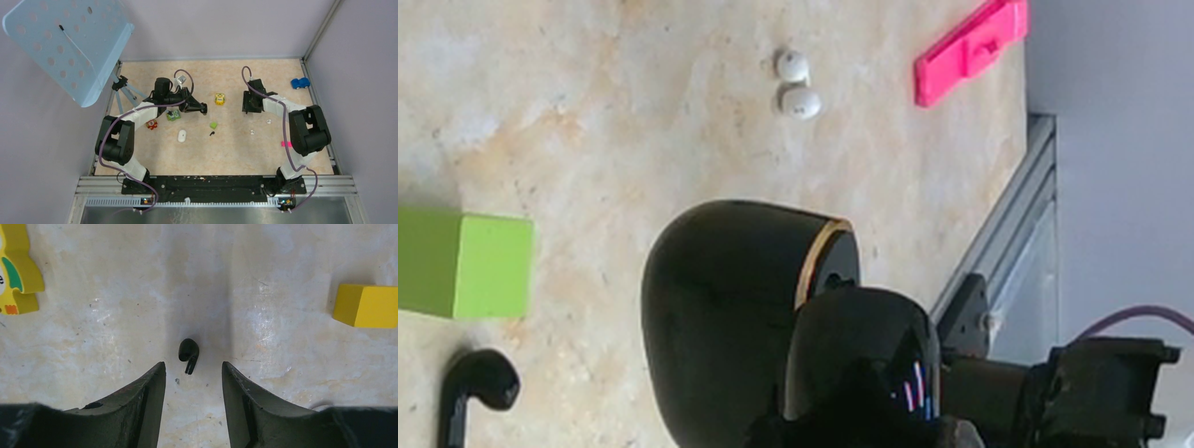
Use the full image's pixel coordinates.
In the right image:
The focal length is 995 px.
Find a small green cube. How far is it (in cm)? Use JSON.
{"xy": [453, 265], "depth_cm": 23.4}
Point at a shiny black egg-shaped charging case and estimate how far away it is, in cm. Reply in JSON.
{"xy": [724, 318], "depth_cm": 13.8}
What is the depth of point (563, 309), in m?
0.31
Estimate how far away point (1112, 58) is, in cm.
77.2
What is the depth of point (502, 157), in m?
0.28
